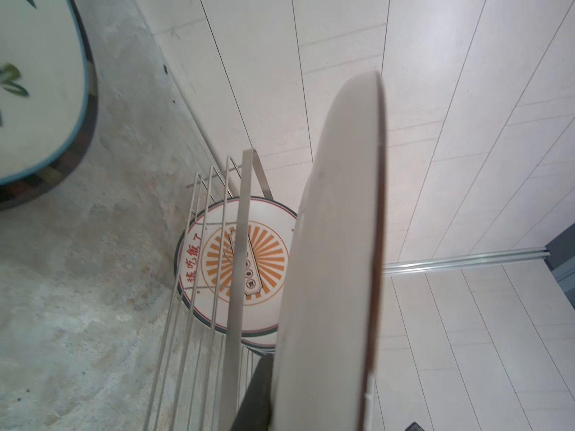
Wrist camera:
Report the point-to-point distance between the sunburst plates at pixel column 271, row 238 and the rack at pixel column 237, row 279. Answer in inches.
4.6
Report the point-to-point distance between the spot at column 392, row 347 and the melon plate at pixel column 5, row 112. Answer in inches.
37.1
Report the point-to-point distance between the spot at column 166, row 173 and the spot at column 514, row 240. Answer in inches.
41.5
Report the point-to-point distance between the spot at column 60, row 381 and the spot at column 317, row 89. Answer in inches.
18.5
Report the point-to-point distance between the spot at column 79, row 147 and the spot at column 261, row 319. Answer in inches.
8.5
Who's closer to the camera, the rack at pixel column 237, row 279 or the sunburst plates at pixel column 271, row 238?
rack
